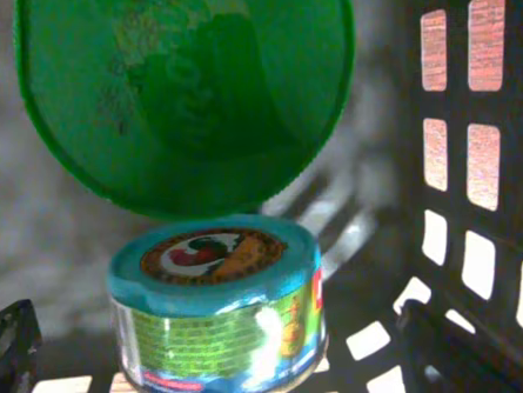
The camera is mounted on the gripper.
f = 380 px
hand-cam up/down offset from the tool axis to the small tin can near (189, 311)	0.2 in up
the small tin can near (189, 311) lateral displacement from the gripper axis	0.3 in left
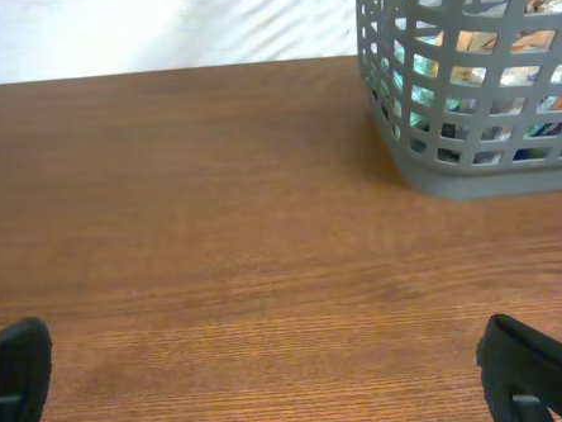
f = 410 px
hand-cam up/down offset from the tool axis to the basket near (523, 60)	1.4 in up
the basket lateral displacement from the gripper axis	5.8 in right
